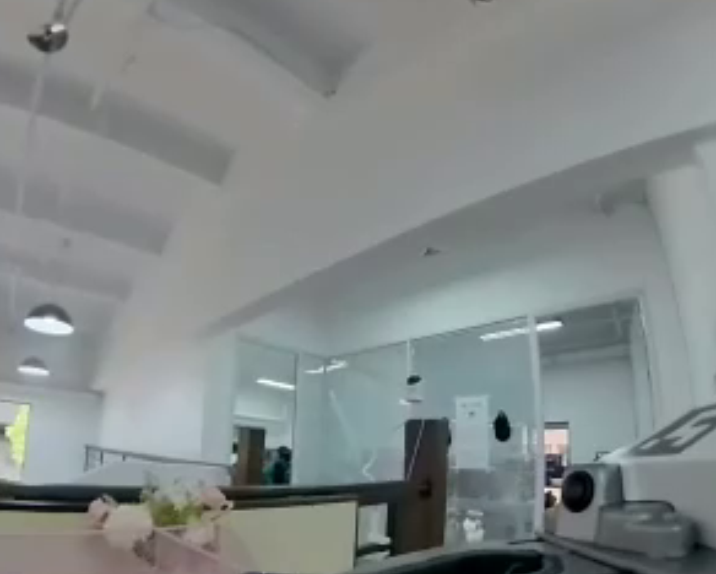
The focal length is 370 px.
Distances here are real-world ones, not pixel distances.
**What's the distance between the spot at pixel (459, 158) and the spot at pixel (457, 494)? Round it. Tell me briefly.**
approx 2.7 metres

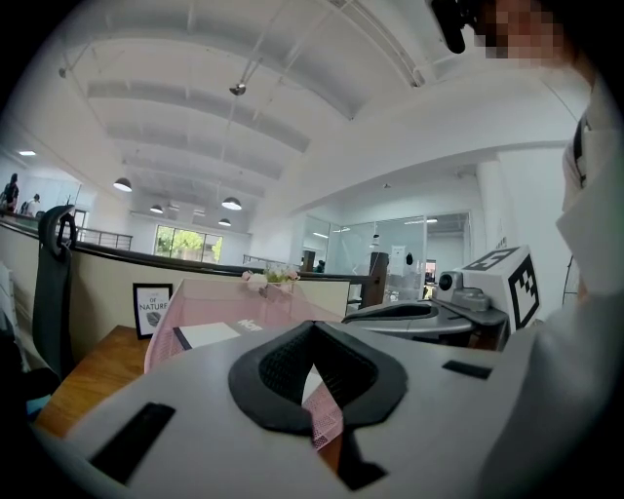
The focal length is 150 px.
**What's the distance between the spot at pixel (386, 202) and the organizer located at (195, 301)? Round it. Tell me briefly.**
approx 3.9 metres

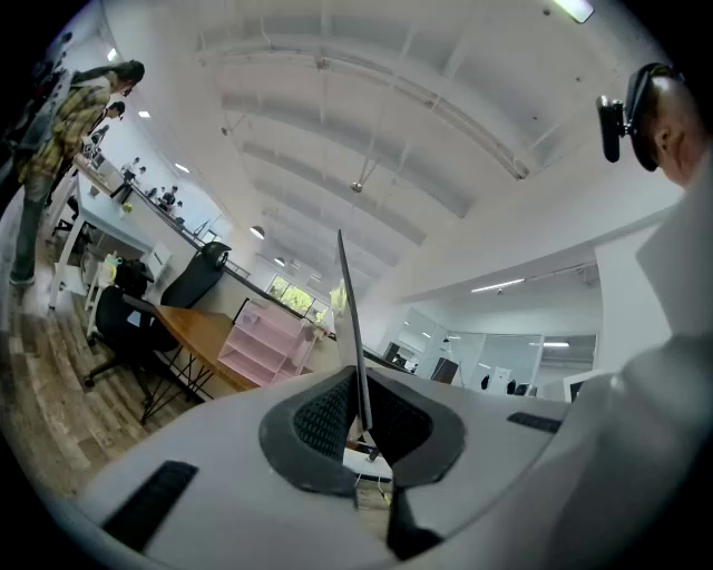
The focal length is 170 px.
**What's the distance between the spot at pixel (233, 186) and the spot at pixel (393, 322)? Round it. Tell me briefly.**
approx 6.1 metres

